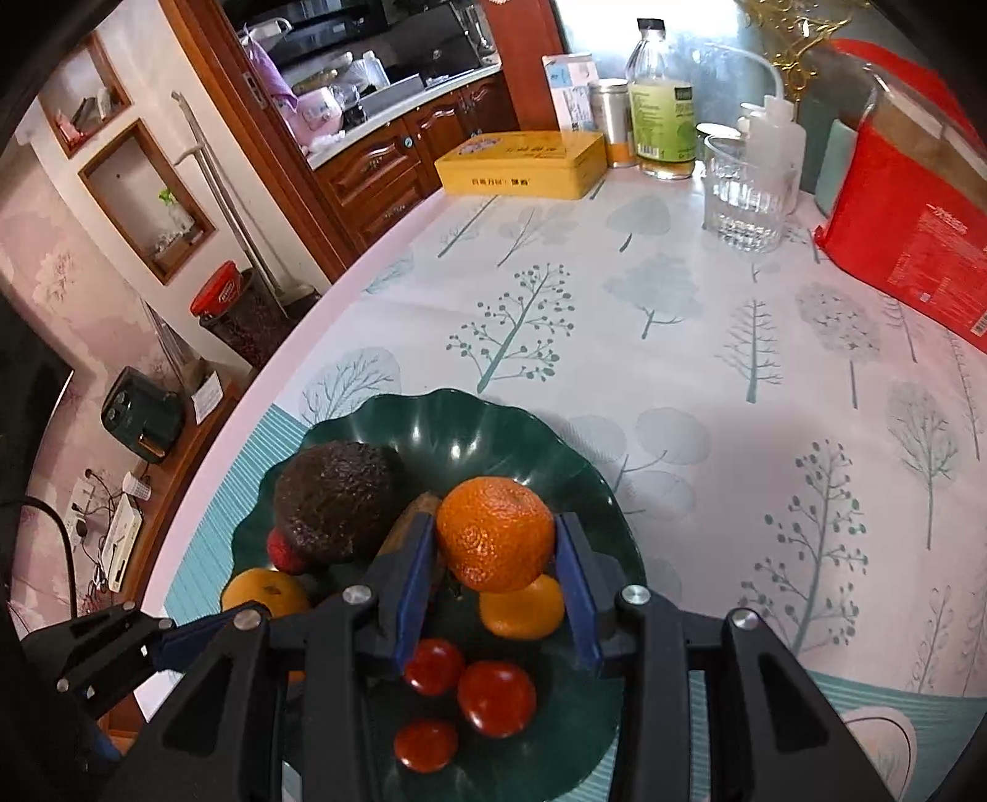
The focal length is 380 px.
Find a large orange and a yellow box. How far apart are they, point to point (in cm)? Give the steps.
Large orange: at (495, 527), depth ≈ 10.7 cm
Yellow box: at (560, 165), depth ≈ 30.3 cm
Difference across the image ≈ 29.1 cm
Depth difference = 30.3 - 10.7 = 19.6 cm
Total distance = sqrt(difference across the image^2 + depth difference^2) = sqrt(29.1^2 + 19.6^2) = 35.1 cm
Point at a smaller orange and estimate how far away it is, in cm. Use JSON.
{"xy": [529, 614], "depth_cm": 13.7}
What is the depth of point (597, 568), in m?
0.089
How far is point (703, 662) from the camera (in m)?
0.062
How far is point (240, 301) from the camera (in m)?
0.915
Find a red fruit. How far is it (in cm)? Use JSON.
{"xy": [433, 669], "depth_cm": 13.5}
